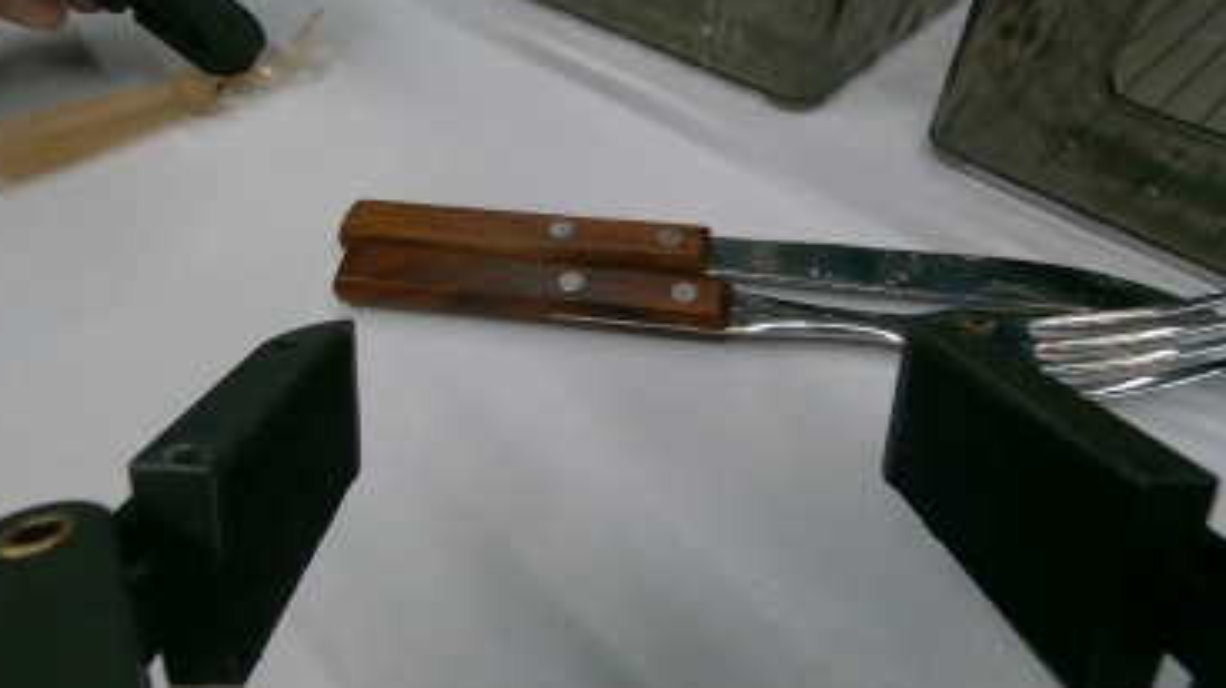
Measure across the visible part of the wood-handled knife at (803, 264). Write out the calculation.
Physical size ≈ 19.2 cm
Opposite edges: (341, 230), (1161, 292)
Size in pixels = √((1161 − 341)² + (292 − 230)²) = 822 px
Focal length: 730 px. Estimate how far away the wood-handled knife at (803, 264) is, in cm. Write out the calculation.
Depth = focal length × physical size / size in pixels = 730 × 19.2 / 822 = 17.1 cm
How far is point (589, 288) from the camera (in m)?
0.172
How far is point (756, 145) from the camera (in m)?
0.211
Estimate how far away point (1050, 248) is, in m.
0.174
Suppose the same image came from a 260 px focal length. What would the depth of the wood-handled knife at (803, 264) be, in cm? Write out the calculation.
Depth = focal length × physical size / size in pixels = 260 × 19.2 / 822 = 6.1 cm
